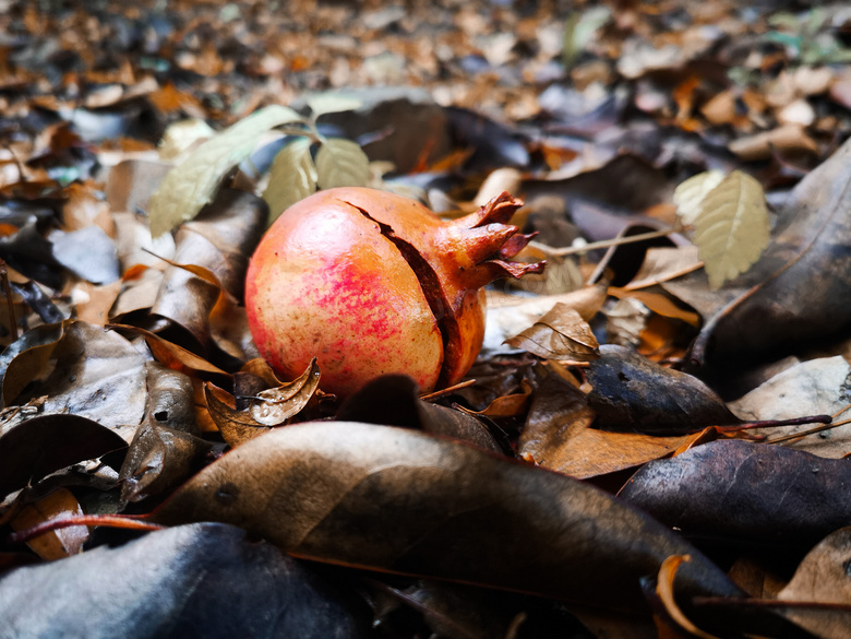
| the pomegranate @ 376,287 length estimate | 8.9 centimeters |
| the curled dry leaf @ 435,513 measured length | 12.5 centimeters |
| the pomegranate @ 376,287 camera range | 21.6 centimeters |
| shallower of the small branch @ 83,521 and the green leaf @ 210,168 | The small branch |
